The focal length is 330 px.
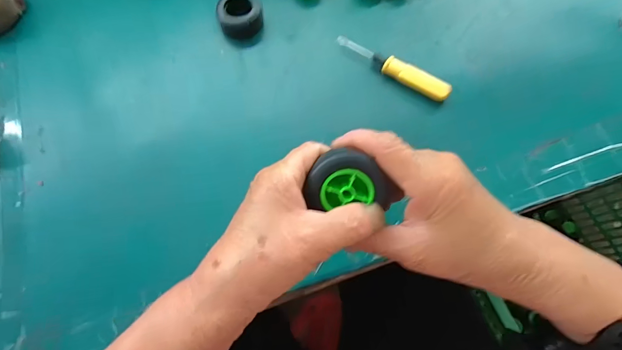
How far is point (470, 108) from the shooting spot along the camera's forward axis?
325mm

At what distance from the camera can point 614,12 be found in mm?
370

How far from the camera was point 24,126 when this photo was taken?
1.053 feet

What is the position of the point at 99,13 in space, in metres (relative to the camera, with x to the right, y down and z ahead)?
(-0.254, -0.194, 0.385)

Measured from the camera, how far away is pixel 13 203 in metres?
0.297

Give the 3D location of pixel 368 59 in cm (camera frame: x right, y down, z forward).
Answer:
(5.8, -11.8, 34.0)

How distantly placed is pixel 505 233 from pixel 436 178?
5.1 cm

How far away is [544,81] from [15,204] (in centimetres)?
52.2

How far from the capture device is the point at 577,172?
0.303 meters

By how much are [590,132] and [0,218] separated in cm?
54.6

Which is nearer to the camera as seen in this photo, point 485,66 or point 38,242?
point 38,242

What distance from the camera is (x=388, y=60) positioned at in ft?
1.094

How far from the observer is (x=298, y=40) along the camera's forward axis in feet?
1.180

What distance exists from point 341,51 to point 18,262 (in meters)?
0.360

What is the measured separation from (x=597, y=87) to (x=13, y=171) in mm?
574

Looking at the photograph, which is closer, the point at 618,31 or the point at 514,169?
the point at 514,169

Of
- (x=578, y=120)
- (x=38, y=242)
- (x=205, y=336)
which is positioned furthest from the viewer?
(x=578, y=120)

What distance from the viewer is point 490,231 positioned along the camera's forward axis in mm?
184

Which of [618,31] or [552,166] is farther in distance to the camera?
[618,31]

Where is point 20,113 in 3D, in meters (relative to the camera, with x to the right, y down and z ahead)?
(-0.298, -0.063, 0.327)

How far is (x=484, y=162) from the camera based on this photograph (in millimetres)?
306

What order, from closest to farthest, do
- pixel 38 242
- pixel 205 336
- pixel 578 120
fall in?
pixel 205 336 < pixel 38 242 < pixel 578 120

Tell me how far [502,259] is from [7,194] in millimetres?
404
